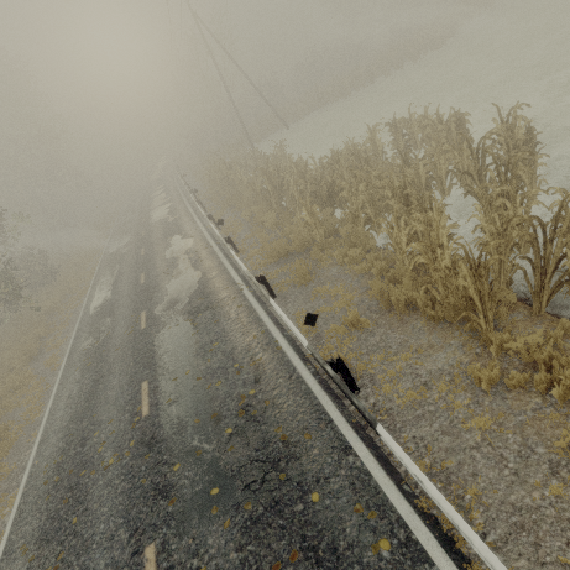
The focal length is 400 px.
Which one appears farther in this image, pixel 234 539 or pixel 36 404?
pixel 36 404

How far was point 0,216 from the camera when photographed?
2082 centimetres

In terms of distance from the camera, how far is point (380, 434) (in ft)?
16.2

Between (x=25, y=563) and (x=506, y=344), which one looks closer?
(x=506, y=344)

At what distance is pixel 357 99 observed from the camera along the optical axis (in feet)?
112

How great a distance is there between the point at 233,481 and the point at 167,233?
20.3m

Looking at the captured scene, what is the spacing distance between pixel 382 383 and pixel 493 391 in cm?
182

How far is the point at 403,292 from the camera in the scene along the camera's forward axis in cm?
835

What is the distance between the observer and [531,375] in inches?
222

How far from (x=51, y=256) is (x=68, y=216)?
10.4 m

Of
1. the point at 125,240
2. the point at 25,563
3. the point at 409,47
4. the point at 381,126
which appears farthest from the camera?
the point at 409,47

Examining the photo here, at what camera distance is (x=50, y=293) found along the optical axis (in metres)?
26.4

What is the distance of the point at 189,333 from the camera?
1171cm

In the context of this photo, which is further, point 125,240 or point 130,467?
point 125,240

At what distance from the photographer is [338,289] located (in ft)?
33.0

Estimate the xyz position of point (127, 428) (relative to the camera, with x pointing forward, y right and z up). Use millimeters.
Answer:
(9054, -3672, -3385)

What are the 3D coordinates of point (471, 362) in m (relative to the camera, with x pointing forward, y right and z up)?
(6.07, 2.96, -1.25)

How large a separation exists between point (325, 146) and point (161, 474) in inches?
944

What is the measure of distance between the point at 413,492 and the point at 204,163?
3306 cm

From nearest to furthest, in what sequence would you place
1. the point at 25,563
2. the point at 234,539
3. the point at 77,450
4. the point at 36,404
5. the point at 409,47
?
1. the point at 234,539
2. the point at 25,563
3. the point at 77,450
4. the point at 36,404
5. the point at 409,47

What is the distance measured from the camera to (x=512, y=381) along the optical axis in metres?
5.64
